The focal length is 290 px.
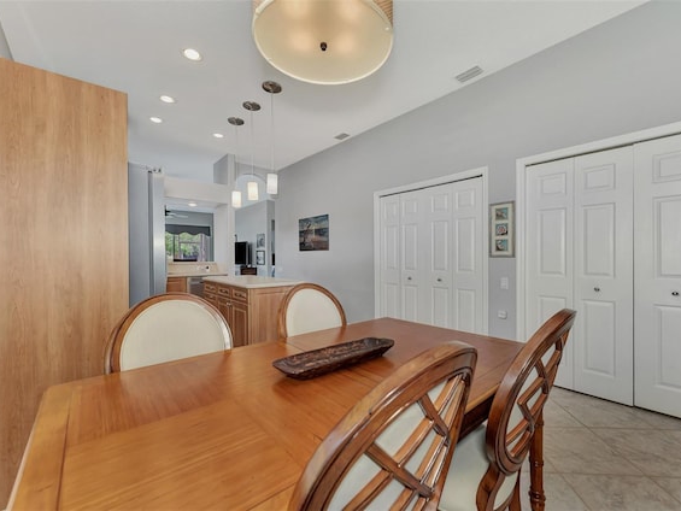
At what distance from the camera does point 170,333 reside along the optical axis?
1311 mm

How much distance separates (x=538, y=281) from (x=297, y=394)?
2611mm

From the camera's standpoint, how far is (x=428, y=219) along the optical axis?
3524 millimetres

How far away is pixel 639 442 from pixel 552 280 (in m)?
1.24

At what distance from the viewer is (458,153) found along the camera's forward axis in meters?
3.19

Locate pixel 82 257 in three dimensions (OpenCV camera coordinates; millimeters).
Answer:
(-1584, 12, 1889)

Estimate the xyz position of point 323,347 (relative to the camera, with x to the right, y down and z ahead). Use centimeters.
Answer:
(-7, 42, 134)

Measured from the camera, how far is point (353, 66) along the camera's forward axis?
4.90 ft

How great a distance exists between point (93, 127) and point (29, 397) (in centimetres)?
160

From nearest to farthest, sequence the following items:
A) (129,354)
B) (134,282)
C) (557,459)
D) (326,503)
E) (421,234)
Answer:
(326,503) < (129,354) < (557,459) < (134,282) < (421,234)

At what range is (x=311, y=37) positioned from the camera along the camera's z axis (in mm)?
1381

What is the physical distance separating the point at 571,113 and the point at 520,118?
41 centimetres

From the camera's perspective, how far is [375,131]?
13.6 feet

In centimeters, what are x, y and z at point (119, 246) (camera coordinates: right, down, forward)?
(-146, -6, 203)

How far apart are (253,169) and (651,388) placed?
251 inches

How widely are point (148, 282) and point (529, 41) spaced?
13.2ft

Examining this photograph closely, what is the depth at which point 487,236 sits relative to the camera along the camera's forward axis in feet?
9.63

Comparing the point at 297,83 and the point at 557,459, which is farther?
the point at 297,83

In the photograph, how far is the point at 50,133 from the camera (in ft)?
5.84

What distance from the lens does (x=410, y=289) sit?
374cm

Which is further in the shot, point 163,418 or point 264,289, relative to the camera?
point 264,289

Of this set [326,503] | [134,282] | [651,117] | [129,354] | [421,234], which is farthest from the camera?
[421,234]

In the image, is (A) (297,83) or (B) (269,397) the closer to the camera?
(B) (269,397)
